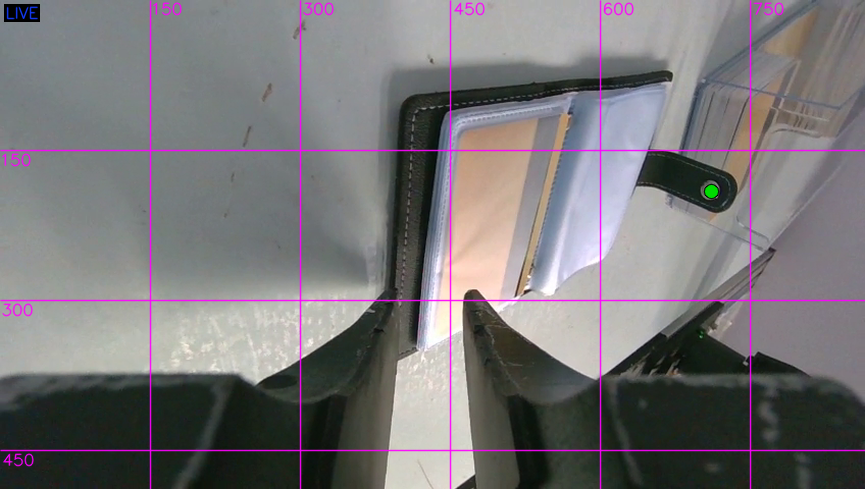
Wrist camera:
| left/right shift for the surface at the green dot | 13.7 centimeters to the right |
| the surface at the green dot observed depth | 21.4 centimeters |
